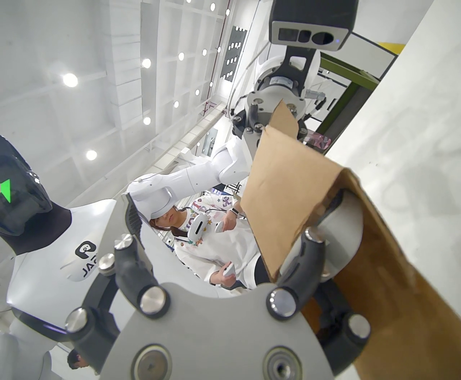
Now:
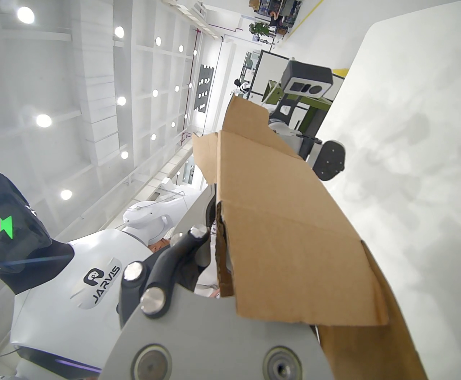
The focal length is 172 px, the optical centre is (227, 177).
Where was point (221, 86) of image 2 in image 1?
[252, 52]
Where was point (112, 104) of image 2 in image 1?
[137, 66]
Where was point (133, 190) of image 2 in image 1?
[153, 156]
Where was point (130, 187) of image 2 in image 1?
[151, 153]
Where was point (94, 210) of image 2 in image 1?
[116, 172]
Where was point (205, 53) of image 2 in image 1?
[239, 13]
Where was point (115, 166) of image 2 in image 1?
[137, 131]
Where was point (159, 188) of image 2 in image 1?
[178, 157]
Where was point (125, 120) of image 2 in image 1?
[149, 84]
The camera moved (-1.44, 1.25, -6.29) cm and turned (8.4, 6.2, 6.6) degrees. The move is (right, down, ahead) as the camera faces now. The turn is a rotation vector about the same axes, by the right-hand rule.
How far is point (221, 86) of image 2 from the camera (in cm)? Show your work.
Same point in image 1: (252, 52)
Lens distortion: small
Corrected for the turn = (252, 52) rotated by (-8.4, -6.2, -6.6) degrees = (220, 87)
Disparity in x = 220 - 221 = -1 px, too small to triangulate
Depth by eye ≈ 598.4 cm
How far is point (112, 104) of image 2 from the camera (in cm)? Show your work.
Same point in image 1: (137, 66)
Lens distortion: too large to triangulate
Depth by eye ≈ 421.4 cm
